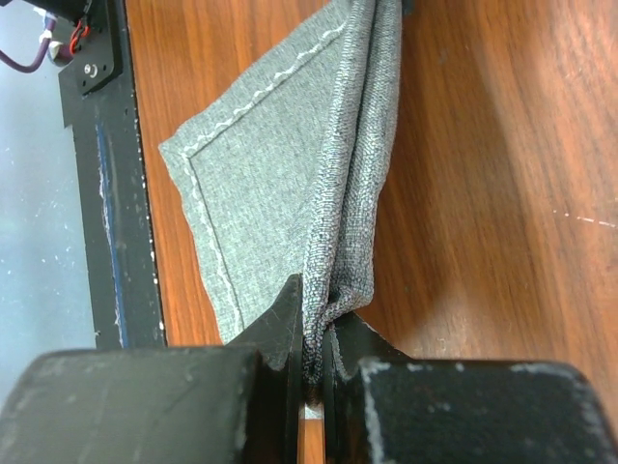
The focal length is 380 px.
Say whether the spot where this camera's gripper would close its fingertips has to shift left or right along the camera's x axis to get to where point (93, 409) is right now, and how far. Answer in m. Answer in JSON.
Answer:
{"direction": "left", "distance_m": 0.017}

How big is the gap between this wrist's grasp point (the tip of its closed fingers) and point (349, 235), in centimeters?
4.1

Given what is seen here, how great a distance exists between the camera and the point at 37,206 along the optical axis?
47.1cm

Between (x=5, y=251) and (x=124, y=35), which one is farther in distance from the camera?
(x=5, y=251)

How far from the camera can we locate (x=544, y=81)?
7.29 inches

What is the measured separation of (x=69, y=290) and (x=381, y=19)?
17.49 inches

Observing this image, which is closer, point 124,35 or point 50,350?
point 124,35

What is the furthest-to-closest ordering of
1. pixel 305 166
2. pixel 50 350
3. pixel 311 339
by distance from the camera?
pixel 50 350 > pixel 305 166 > pixel 311 339

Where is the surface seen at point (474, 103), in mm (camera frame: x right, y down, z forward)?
(85, -72, 203)

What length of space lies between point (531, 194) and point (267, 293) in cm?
17.9

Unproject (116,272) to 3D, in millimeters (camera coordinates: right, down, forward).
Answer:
(-204, 35, 383)

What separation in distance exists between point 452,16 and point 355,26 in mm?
101

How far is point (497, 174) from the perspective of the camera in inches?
7.76

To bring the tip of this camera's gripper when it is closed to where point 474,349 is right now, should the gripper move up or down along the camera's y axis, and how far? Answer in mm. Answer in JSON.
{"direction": "down", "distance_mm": 42}

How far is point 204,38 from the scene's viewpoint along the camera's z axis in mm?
316

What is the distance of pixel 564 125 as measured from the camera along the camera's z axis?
0.596ft

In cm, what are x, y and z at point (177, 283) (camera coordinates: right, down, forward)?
(-12.5, 4.1, 34.0)

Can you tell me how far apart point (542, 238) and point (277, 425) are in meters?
0.179

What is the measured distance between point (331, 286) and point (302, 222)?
5.82 inches

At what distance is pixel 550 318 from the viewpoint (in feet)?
0.612

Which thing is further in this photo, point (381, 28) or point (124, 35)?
point (124, 35)

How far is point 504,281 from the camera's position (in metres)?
0.197

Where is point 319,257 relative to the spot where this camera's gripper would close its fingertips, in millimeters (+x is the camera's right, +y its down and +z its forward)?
(2, -13, -45)

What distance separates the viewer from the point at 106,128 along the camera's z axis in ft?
1.278

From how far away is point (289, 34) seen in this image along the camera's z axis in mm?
269

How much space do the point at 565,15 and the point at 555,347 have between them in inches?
6.33

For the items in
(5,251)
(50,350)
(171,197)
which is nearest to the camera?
(171,197)
